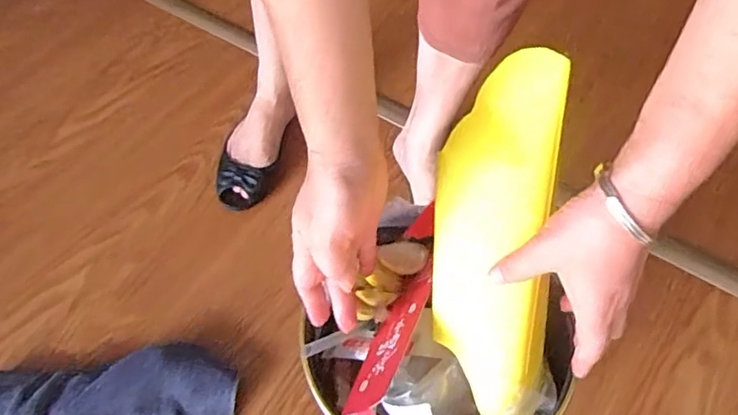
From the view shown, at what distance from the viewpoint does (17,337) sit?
642 mm

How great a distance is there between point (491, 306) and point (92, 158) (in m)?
0.667

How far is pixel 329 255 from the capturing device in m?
0.338

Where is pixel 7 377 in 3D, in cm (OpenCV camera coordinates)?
(-40.6, 19.2, 60.0)

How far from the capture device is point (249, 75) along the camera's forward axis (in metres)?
0.898

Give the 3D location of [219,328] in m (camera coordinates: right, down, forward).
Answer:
(-0.182, 0.148, 0.649)

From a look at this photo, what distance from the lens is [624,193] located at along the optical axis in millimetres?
280

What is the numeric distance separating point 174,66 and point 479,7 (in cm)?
56.8

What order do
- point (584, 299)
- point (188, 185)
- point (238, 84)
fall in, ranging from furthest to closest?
point (238, 84) → point (188, 185) → point (584, 299)

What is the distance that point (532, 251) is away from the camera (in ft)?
1.047

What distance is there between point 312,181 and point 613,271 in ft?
0.607

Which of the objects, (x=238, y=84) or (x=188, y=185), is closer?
(x=188, y=185)

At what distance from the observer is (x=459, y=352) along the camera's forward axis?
1.268 ft

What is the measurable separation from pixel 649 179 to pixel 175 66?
0.803 meters

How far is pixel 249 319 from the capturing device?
66.1 cm

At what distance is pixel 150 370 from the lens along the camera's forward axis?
1.970 ft

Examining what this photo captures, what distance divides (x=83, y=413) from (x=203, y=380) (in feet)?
0.411

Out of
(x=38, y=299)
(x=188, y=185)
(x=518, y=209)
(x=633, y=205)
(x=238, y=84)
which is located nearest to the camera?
(x=633, y=205)

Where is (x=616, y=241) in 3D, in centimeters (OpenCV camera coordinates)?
(13.5, 1.9, 28.8)

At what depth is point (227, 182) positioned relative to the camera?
2.433 feet

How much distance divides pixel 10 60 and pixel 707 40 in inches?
41.07

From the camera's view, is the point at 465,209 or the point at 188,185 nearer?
the point at 465,209
